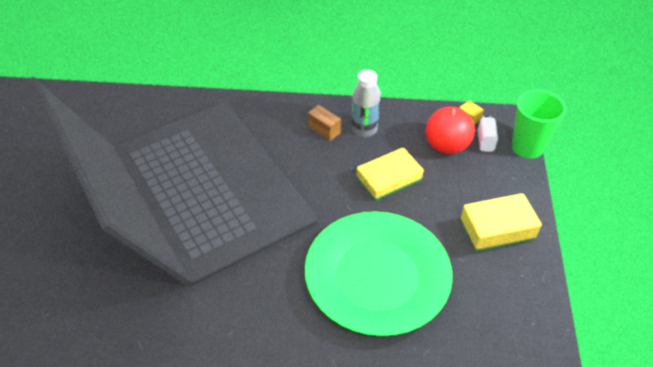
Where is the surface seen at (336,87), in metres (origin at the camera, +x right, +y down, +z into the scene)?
(0.041, -0.382, 2.491)

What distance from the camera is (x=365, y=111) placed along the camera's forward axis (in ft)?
3.536

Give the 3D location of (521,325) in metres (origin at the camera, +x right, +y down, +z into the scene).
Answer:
(0.271, 0.198, 0.877)

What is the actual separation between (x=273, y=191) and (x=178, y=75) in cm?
167.3

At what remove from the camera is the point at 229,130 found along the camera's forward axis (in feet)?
3.676

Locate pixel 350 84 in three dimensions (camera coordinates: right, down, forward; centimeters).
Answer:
(9.7, -39.5, 250.3)

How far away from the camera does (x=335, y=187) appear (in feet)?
3.430

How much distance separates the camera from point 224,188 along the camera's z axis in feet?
3.371

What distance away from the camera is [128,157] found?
3.530 ft

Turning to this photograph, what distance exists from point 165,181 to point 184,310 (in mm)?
246

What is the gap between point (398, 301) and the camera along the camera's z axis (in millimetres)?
898

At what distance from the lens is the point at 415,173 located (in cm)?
103.1

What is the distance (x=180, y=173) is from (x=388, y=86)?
1.568 m

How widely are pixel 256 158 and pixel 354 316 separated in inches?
13.49

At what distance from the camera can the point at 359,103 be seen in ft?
3.507

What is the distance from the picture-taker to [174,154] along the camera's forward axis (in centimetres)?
107.9

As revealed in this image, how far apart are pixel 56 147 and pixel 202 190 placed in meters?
0.303

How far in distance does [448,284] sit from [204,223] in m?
0.385
